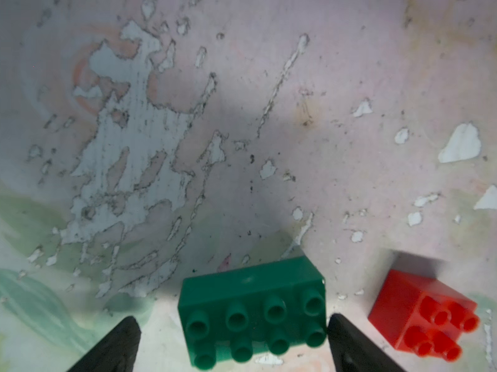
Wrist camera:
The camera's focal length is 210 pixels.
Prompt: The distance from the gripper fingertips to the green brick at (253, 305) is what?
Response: Around 1.6 cm, I'd say.

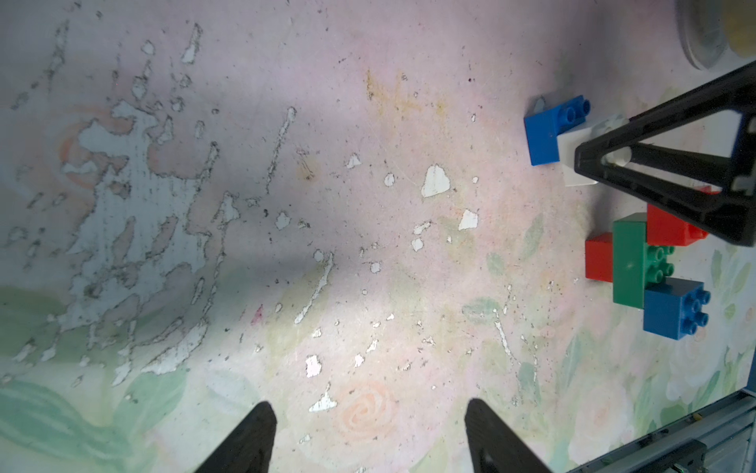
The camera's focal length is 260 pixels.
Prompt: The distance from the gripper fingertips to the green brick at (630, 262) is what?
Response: Around 22.4 cm, I'd say.

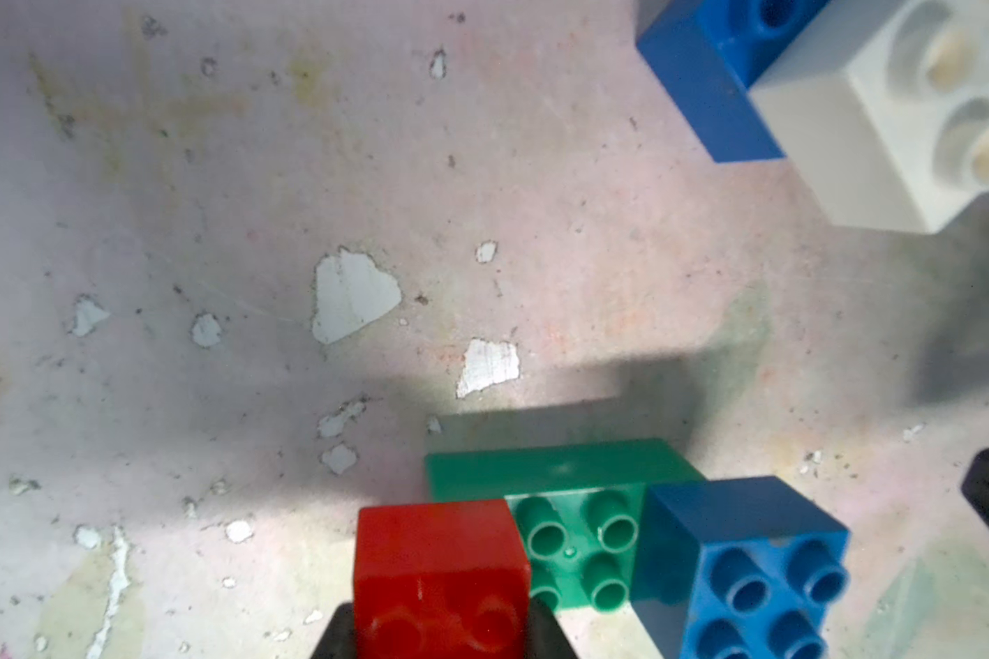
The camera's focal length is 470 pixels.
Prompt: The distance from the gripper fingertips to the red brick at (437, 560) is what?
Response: Around 2.0 cm, I'd say.

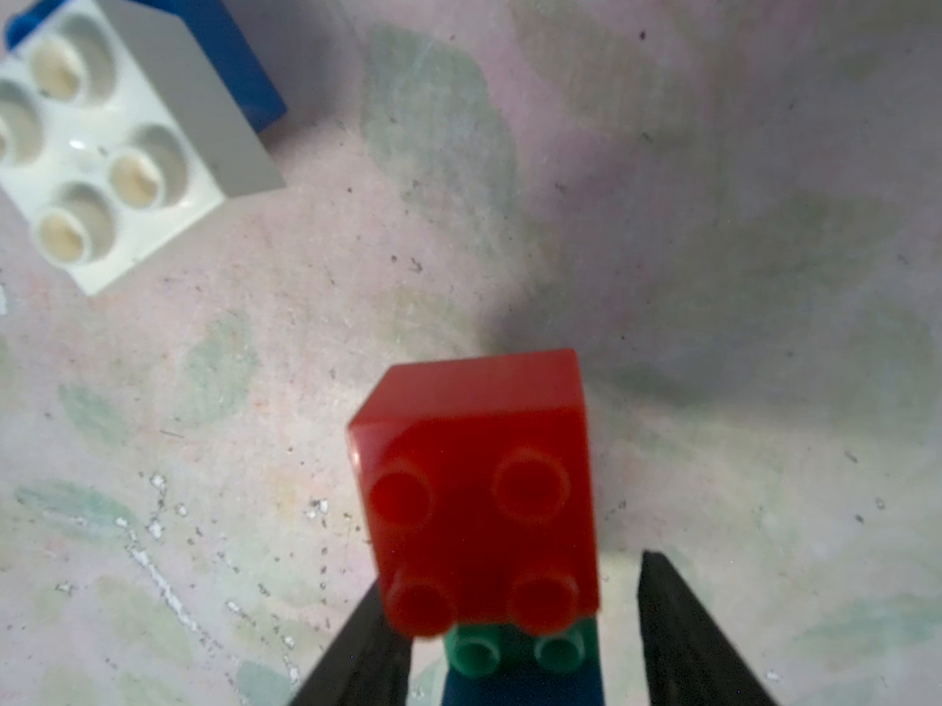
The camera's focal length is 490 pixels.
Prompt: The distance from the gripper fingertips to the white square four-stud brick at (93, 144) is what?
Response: Around 10.0 cm, I'd say.

